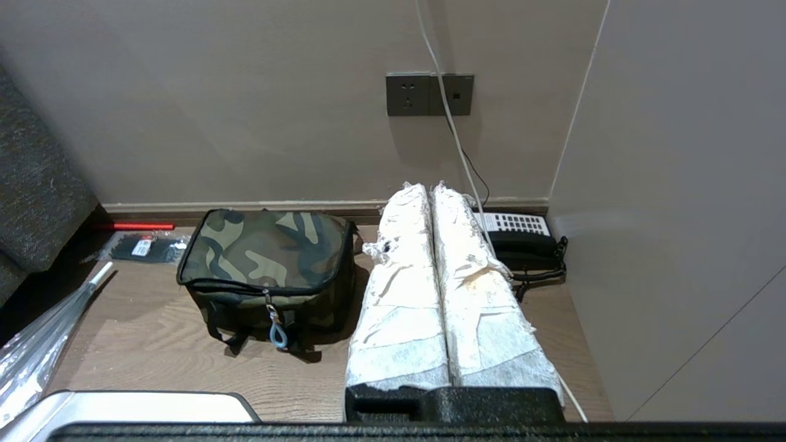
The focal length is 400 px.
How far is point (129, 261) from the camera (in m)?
0.996
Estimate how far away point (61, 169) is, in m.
0.881
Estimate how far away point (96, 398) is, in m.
0.500
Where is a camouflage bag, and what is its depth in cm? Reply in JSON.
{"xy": [268, 252], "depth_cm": 77.7}
